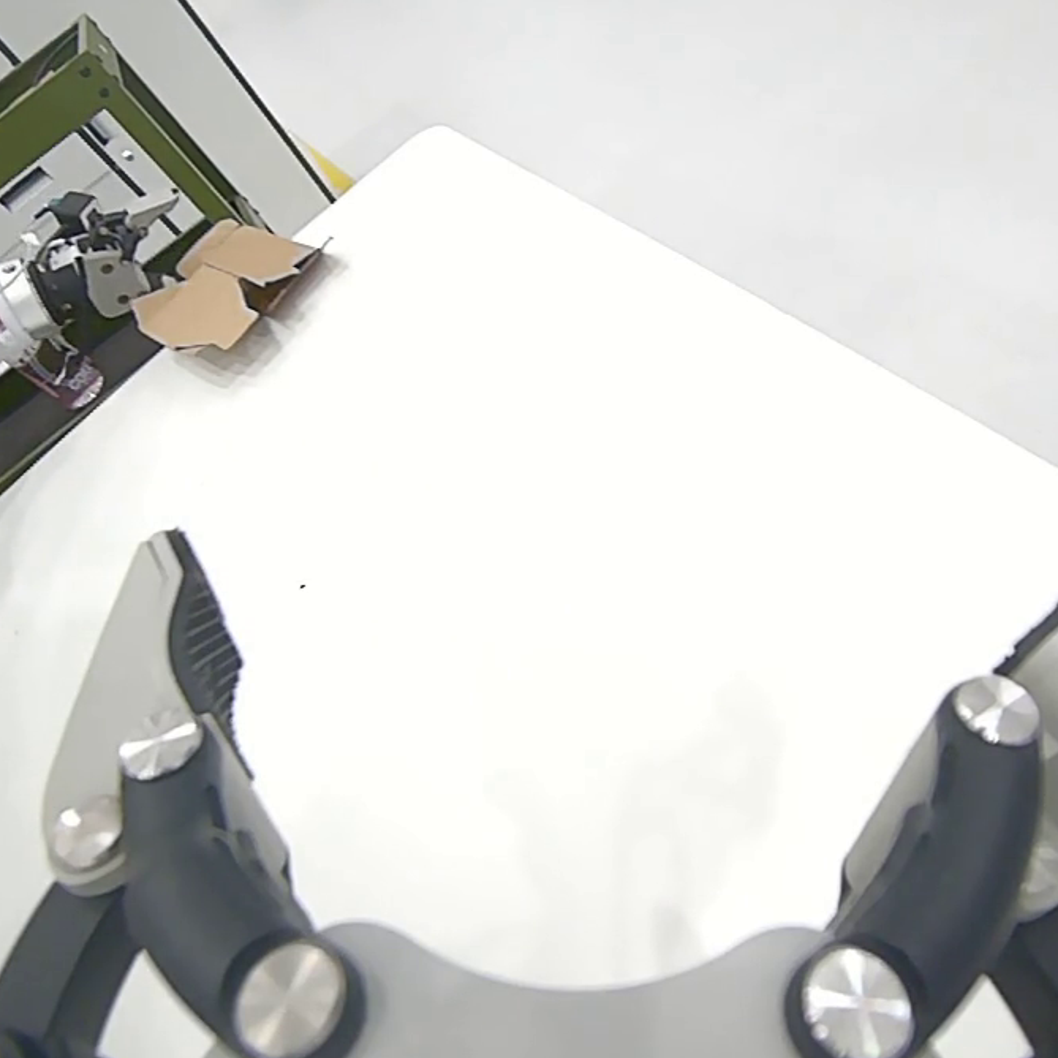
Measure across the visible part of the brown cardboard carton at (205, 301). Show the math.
Actual size: about 13.2 cm
Opposite edges: (163, 343), (274, 235)
Size in pixels = sqrt((274 - 163)^2 + (343 - 235)^2) = 155 px
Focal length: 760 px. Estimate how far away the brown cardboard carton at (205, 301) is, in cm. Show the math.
Distance from the camera = focal length * actual size / size in pixels = 760 * 13.2 / 155 = 64.7 cm
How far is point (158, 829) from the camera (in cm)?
7.4
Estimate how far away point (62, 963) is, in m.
0.070
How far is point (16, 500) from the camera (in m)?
0.638
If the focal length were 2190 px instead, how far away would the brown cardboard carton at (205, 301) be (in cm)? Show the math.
Distance from the camera = focal length * actual size / size in pixels = 2190 * 13.2 / 155 = 186.5 cm
